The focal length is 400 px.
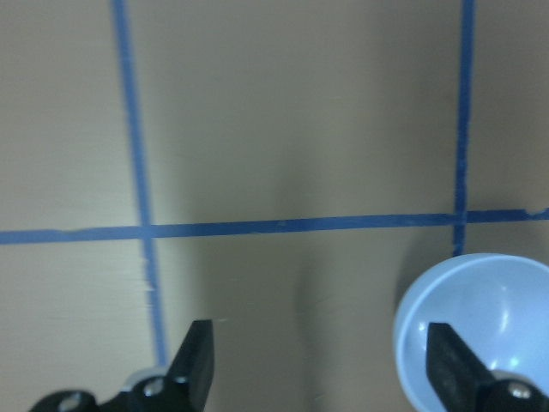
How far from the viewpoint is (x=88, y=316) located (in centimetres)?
31.4

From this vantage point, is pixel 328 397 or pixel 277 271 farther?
pixel 328 397

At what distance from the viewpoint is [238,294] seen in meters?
0.318

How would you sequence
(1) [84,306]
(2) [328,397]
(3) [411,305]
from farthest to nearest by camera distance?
(2) [328,397], (1) [84,306], (3) [411,305]

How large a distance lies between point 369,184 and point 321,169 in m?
0.039

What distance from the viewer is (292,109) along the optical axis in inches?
11.51

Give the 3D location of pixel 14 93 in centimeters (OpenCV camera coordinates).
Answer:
(-18.5, -8.1, 27.9)

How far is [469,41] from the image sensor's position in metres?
0.290

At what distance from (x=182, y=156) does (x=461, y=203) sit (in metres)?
0.220

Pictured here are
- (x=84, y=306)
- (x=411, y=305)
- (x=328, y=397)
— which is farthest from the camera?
(x=328, y=397)

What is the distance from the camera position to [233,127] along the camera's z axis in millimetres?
292

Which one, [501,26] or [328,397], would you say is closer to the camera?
[501,26]

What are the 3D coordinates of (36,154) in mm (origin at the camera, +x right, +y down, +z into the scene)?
(-174, -39, 288)

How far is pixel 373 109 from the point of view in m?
0.296

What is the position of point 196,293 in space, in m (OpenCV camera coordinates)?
(-0.064, 0.068, 0.315)

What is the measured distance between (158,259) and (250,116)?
130mm

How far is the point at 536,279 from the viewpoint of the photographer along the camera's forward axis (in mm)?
285

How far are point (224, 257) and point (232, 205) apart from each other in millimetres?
42

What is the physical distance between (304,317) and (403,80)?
19.9 cm

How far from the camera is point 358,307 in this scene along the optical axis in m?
0.326

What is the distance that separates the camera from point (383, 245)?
1.039 ft

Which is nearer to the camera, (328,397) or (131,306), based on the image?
(131,306)

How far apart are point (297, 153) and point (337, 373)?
0.189 metres
